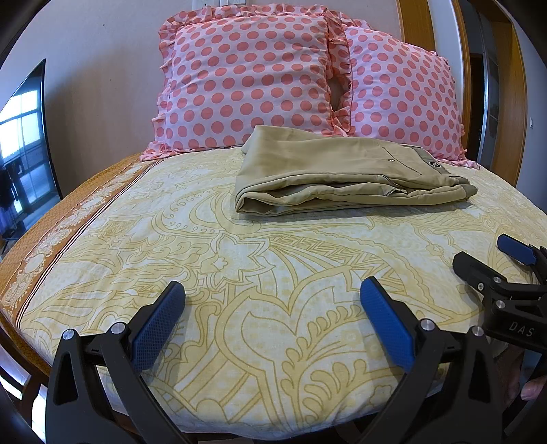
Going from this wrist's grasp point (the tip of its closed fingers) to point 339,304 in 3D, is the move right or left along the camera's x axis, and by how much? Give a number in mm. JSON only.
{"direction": "right", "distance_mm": 37}

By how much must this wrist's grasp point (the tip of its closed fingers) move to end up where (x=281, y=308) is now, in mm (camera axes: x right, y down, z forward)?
(5, 11, -24)

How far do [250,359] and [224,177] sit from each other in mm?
231

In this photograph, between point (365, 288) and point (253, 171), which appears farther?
point (253, 171)

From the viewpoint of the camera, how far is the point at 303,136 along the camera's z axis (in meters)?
0.32

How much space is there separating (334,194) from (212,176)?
0.17m

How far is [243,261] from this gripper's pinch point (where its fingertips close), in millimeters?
22

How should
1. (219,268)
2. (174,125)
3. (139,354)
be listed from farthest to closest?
(174,125), (219,268), (139,354)

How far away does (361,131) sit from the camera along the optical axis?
44.5cm

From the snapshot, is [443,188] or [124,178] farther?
[124,178]

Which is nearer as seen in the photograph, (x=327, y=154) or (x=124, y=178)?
(x=327, y=154)

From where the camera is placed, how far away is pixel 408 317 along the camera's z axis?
0.07m

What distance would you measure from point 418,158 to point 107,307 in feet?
1.47

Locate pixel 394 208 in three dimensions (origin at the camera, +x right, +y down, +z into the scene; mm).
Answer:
(127, -14, 194)

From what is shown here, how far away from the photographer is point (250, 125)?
421 mm

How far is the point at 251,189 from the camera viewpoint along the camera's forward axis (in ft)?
0.57

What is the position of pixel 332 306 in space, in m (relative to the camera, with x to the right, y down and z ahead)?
(0.033, 0.046, 0.105)

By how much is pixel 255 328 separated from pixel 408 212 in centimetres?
18.6

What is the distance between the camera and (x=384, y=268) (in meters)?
0.12

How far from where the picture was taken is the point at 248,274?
0.13 m

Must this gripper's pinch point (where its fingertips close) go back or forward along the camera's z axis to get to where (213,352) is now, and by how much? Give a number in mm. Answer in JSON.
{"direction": "back", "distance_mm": 47}

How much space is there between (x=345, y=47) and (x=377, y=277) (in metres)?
0.59

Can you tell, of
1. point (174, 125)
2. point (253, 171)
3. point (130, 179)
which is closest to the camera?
point (253, 171)

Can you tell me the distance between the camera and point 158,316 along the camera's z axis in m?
0.08

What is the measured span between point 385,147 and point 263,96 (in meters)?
0.28

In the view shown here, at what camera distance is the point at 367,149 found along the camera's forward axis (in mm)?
317

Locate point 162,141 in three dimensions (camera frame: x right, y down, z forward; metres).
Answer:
(-0.295, -0.215, 0.479)
